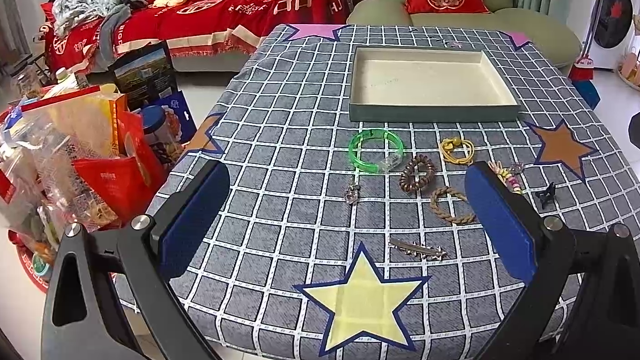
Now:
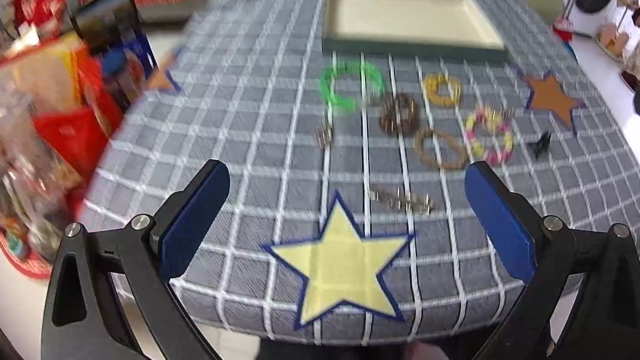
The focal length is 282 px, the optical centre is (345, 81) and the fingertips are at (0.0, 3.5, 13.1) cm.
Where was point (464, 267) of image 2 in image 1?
[471, 305]
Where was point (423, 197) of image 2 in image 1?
[436, 248]
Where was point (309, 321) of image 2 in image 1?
[332, 349]
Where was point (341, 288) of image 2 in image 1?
[362, 321]
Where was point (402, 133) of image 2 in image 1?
[420, 191]
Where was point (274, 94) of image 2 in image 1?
[306, 154]
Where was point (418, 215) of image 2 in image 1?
[431, 261]
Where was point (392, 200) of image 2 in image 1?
[409, 248]
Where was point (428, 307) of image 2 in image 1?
[436, 338]
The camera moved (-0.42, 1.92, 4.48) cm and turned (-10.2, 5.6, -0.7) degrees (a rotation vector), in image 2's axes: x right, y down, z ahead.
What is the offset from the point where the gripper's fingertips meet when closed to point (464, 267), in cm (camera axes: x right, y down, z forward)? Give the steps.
In image 1: (471, 305)
Lens distortion: too large to triangulate
Estimated depth ≈ 19.2 cm
Right of the camera ≈ 10.4 cm
Down from the camera ≈ 16.3 cm
Offset = (right, down, depth) − fingertips = (10.4, 16.3, 19.2) − (0.0, 3.5, 13.1) = (10.4, 12.8, 6.1) cm
If I closed now, would that point be between the fingertips? no
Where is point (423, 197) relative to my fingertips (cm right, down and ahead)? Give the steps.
In image 1: (436, 248)
Lens distortion: too large to triangulate
Estimated depth ≈ 24.6 cm
Right of the camera ≈ 7.4 cm
Down from the camera ≈ 11.1 cm
Offset = (right, down, depth) − fingertips = (7.4, 11.1, 24.6) − (0.0, 3.5, 13.1) = (7.4, 7.6, 11.5) cm
If I closed now, would that point be between the fingertips? no
